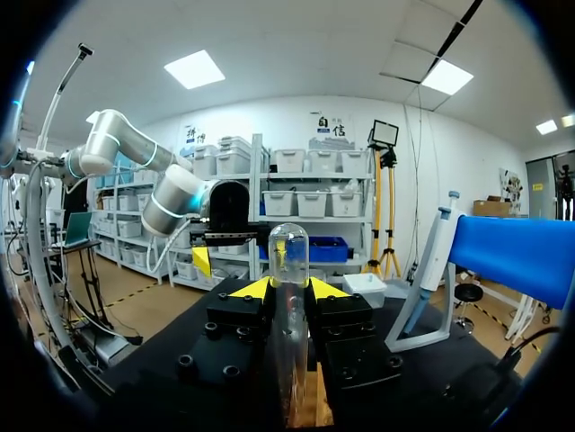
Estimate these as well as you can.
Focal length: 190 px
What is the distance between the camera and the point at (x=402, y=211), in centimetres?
The point at (x=402, y=211) sits about 216.5 centimetres away.

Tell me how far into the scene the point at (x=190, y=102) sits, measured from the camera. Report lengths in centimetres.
About 228.5 centimetres.

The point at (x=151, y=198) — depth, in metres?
0.360 metres from the camera.

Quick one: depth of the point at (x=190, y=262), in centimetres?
The camera is 202.7 centimetres from the point at (x=190, y=262).

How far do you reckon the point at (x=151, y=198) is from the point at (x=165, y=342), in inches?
Estimated: 12.8 inches.

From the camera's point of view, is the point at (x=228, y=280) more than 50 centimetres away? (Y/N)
Y

